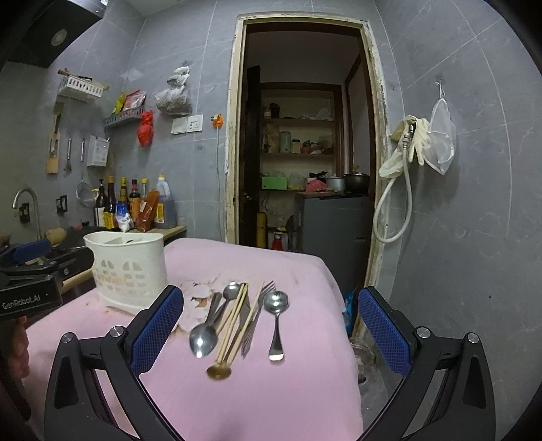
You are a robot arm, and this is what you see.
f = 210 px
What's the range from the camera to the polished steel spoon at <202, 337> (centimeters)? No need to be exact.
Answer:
It's about 25 centimeters away.
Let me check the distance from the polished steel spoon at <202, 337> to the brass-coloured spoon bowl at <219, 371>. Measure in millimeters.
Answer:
I get 67 millimeters.
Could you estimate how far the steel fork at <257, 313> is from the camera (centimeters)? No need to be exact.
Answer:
Estimated at 32 centimeters.
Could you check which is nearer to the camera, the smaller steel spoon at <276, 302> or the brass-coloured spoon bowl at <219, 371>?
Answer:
The brass-coloured spoon bowl, it seems.
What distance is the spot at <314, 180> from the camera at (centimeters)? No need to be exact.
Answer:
That's 194 centimeters.
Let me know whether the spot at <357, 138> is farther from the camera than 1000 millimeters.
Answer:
Yes
